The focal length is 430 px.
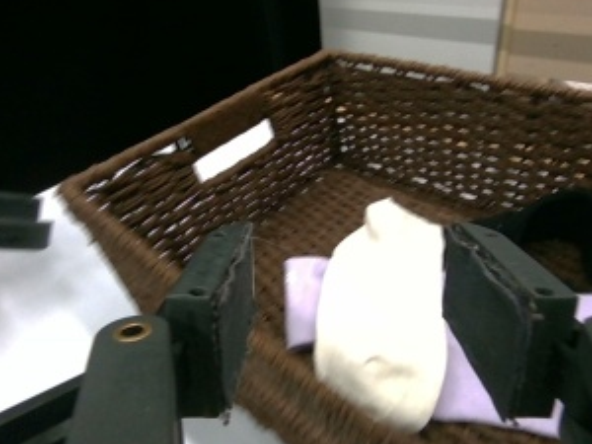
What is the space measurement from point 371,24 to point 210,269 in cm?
161.3

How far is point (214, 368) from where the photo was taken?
0.07 metres

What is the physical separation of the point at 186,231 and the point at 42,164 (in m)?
1.03

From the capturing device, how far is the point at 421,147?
0.38 metres

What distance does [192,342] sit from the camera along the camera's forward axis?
72 mm

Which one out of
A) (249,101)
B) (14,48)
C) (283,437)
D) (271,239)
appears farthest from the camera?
(14,48)

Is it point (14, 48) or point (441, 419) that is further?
point (14, 48)

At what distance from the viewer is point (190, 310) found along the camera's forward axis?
0.07m

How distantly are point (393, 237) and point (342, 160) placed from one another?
0.16m

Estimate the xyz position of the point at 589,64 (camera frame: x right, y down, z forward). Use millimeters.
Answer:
(838, -452, 1185)

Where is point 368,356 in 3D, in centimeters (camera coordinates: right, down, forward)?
(4.0, 7.3, 23.2)

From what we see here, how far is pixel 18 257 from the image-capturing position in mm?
414

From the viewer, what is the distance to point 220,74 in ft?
4.97

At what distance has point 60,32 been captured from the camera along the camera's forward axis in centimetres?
108.5

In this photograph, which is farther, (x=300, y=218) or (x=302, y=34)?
(x=302, y=34)

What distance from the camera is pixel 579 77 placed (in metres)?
1.22

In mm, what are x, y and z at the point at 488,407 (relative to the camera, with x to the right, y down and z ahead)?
(103, 100, 224)

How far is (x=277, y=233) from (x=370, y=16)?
135.9cm

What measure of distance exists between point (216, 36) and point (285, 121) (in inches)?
48.05

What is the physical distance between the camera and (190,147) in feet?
1.03

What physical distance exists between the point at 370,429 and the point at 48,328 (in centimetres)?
29.6

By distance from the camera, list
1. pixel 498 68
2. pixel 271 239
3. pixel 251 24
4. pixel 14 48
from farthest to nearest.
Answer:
pixel 251 24 → pixel 498 68 → pixel 14 48 → pixel 271 239

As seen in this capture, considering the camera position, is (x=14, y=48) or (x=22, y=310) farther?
(x=14, y=48)
